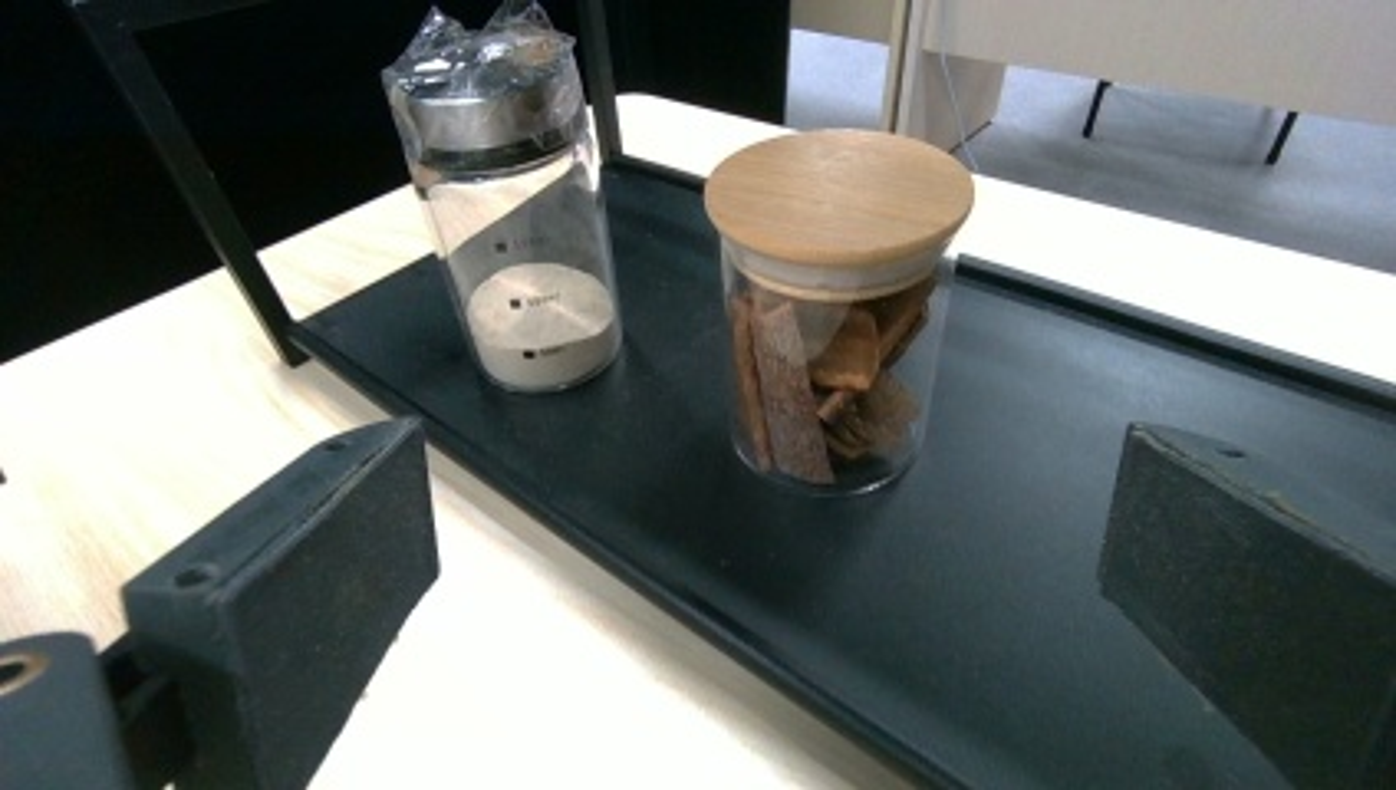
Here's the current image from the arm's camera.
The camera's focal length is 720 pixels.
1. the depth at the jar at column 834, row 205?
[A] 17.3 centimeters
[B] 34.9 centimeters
[A] 17.3 centimeters
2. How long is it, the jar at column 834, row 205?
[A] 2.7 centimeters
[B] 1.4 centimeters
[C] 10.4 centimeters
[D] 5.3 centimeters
[C] 10.4 centimeters
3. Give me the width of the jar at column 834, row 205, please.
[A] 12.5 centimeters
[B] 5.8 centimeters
[B] 5.8 centimeters
